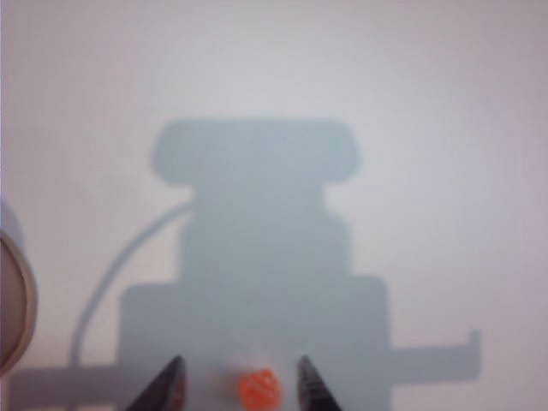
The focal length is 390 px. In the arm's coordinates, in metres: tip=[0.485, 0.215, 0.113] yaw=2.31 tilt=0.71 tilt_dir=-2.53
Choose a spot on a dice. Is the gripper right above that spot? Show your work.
Dice: pixel (258, 389)
Where the gripper would land: (240, 319)
Offset right in the picture ~ 0.008 m
Offset up in the picture ~ -0.025 m
Picture right, in the arm's axes = (cos(yaw), sin(yaw)) = (cos(2.31), sin(2.31)) = (-0.674, 0.739)
Picture up, in the arm's axes = (-sin(yaw), cos(yaw)) = (-0.739, -0.674)
Move = offset right * picture right + offset up * picture up = 0.008 * (-0.674, 0.739) + (-0.025) * (-0.739, -0.674) = (0.013, 0.023) m
New position = tip + move = (0.485, 0.215) + (0.013, 0.023) = (0.498, 0.238) m
Distance to move = sqrt(0.013**2 + 0.023**2) = 0.026 m
Lined up (within 0.02 m)? 0.026 >= 0.02, so no
